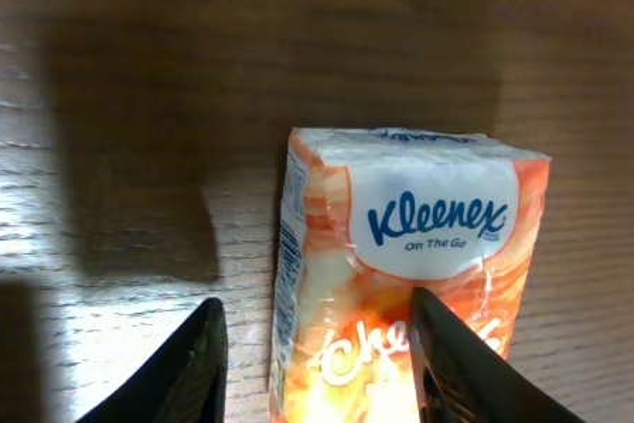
[request] how far sideways is the small orange-and-white Kleenex tissue pack at 413,204 from the tool tip
Use cm. A rough figure will do. Write numbers in words.
[reply] right by two centimetres
[request] In the robot's wrist image, does the tool tip move up or down to aim at the small orange-and-white Kleenex tissue pack at 413,204?
[reply] up
